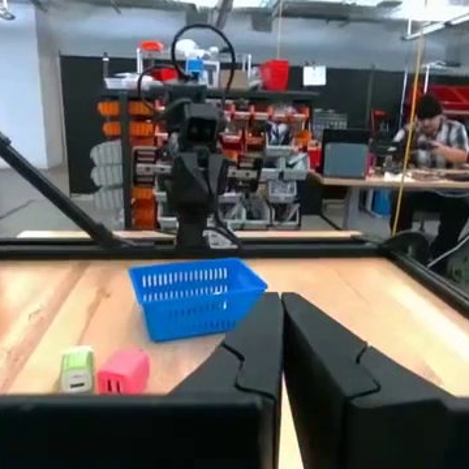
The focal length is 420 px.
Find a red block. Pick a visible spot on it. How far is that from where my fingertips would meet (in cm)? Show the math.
Where the fingertips would meet: at (279, 308), depth ≈ 10.9 cm
Red block: at (124, 371), depth ≈ 37.2 cm
Ahead = object depth - fingertip depth = 37.2 - 10.9 = 26.3 cm
Right of the fingertips ≈ -11.1 cm
Down from the fingertips ≈ 10.1 cm
Distance = √(ahead² + right² + down²) = √(26.3² + (-11.1)² + 10.1²) = 30.3 cm
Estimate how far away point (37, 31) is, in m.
4.241
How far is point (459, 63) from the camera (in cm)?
409.0
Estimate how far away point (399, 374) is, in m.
0.064
